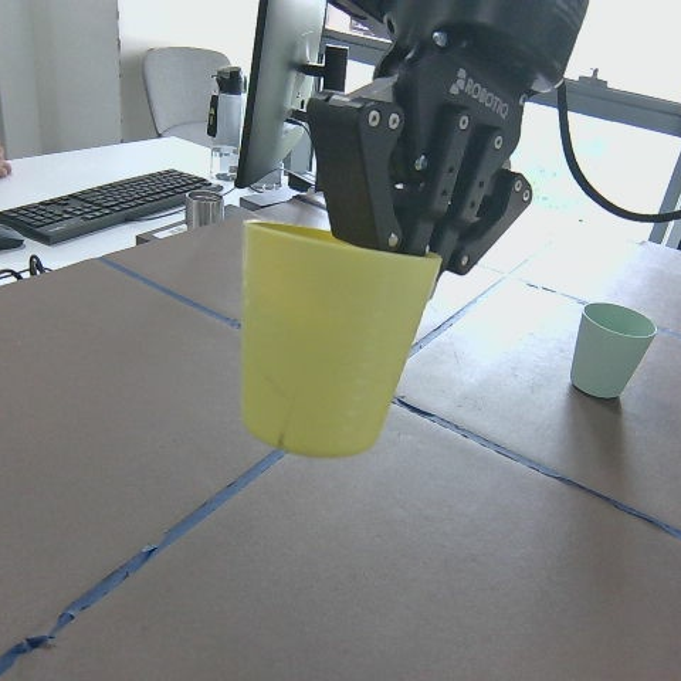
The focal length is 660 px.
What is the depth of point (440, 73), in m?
0.255
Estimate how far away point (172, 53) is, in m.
2.202
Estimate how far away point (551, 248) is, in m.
1.094
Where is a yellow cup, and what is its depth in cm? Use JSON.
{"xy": [332, 308], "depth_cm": 25.5}
